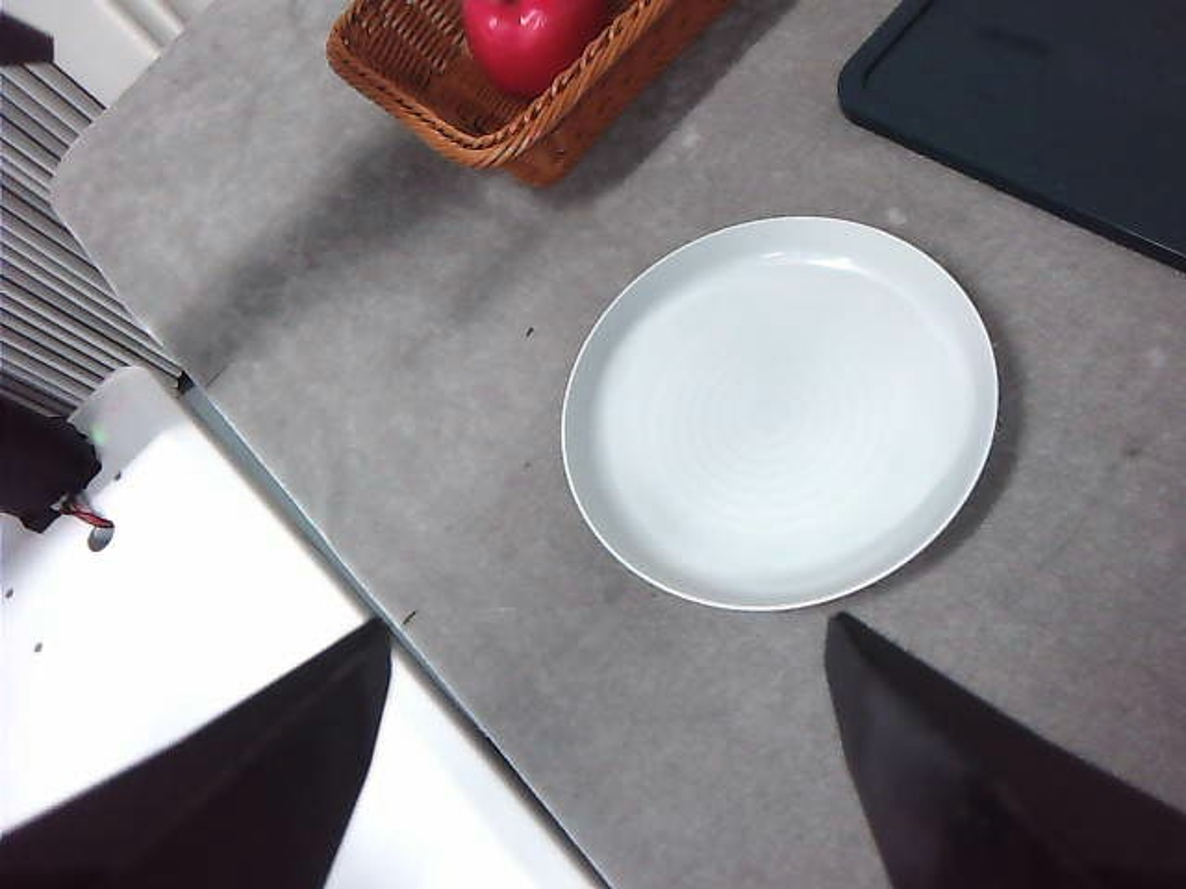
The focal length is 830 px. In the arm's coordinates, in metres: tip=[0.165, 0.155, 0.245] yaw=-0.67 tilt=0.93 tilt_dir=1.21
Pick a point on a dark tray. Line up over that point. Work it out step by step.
Dark tray: at (1051, 100)
Spot straight below the gripper: (839, 795)
Offset right in the picture ≈ 0.133 m
Offset up in the picture ≈ 0.285 m
Picture right, in the arm's axes = (cos(yaw), sin(yaw)) = (cos(-0.67), sin(-0.67)) = (0.784, -0.621)
Picture up, in the arm's axes = (-sin(yaw), cos(yaw)) = (0.621, 0.784)
Move = offset right · picture right + offset up · picture up = 0.133 · (0.784, -0.621) + 0.285 · (0.621, 0.784) = (0.281, 0.141) m
New position = tip + move = (0.165, 0.155) + (0.281, 0.141) = (0.446, 0.296) m
Distance to move = √(0.281² + 0.141²) = 0.314 m
Lined up before moving (within 0.02 m)? 0.314 ≥ 0.02, so no
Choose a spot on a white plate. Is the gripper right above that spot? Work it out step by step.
White plate: at (781, 399)
Spot straight below the gripper: (839, 795)
Offset right in the picture ≈ -0.003 m
Offset up in the picture ≈ 0.163 m
Picture right, in the arm's axes = (cos(yaw), sin(yaw)) = (cos(-0.67), sin(-0.67)) = (0.784, -0.621)
Picture up, in the arm's axes = (-sin(yaw), cos(yaw)) = (0.621, 0.784)
Move = offset right · picture right + offset up · picture up = -0.003 · (0.784, -0.621) + 0.163 · (0.621, 0.784) = (0.099, 0.130) m
New position = tip + move = (0.165, 0.155) + (0.099, 0.130) = (0.264, 0.285) m
Distance to move = √(0.099² + 0.130²) = 0.163 m
Lined up (within 0.02 m)? 0.163 ≥ 0.02, so no
